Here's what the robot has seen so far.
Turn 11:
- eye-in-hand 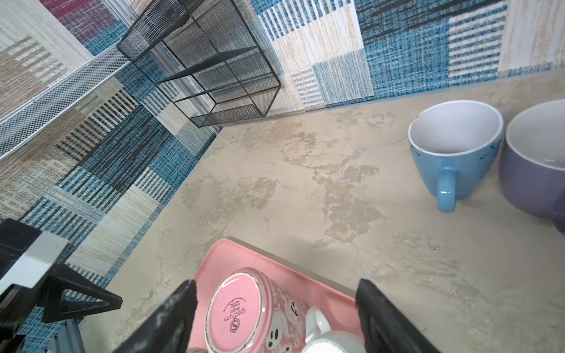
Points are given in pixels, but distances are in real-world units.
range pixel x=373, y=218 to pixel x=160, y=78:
31.7 inches
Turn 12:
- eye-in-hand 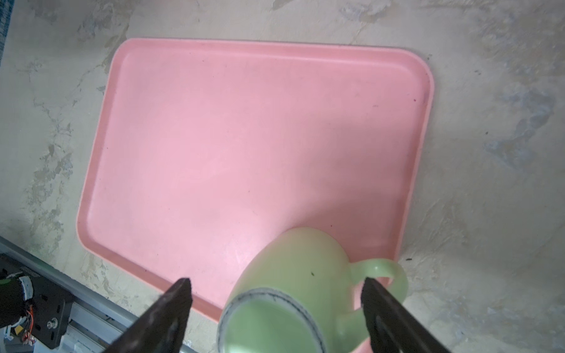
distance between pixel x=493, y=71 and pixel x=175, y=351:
10.5 inches
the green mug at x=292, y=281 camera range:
4.3 inches
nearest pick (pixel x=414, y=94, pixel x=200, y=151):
pixel x=414, y=94
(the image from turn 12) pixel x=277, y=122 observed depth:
8.6 inches
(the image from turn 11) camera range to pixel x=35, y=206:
20.7 inches
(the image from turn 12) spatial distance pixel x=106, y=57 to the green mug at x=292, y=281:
15.6 inches
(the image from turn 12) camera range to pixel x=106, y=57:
12.1 inches
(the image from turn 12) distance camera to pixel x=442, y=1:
7.3 inches
